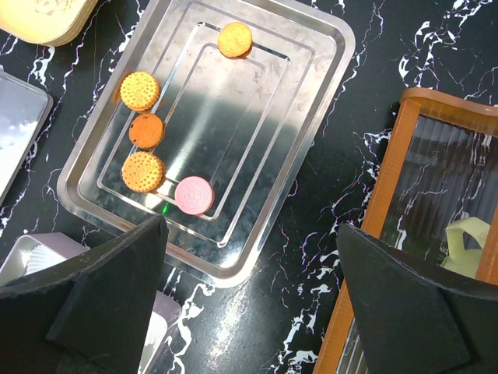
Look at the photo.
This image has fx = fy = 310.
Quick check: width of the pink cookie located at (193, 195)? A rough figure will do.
I'd say 5 centimeters.
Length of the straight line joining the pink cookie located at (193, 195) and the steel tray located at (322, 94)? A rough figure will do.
roughly 20 centimeters
